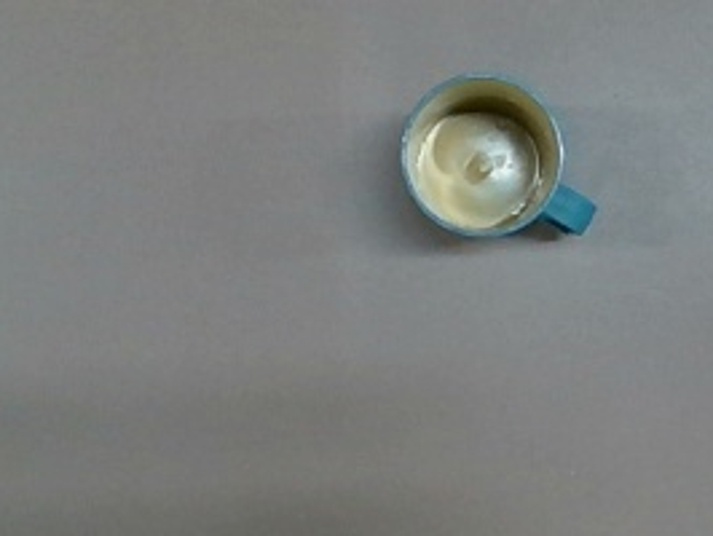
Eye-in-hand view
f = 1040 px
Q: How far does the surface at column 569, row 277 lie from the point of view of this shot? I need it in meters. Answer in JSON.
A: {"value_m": 0.604}
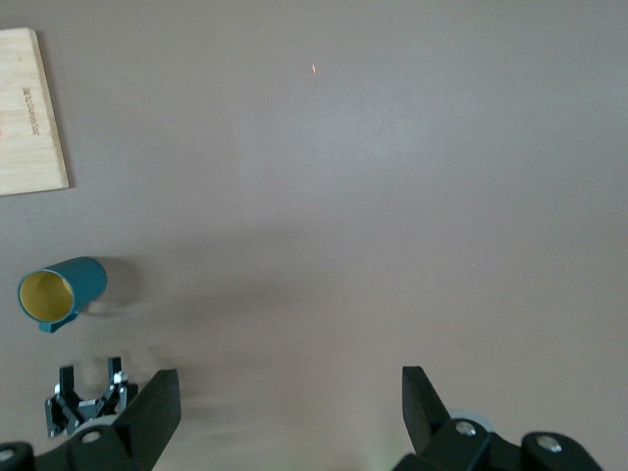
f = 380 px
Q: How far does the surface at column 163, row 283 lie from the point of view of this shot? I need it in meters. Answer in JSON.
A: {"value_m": 0.633}
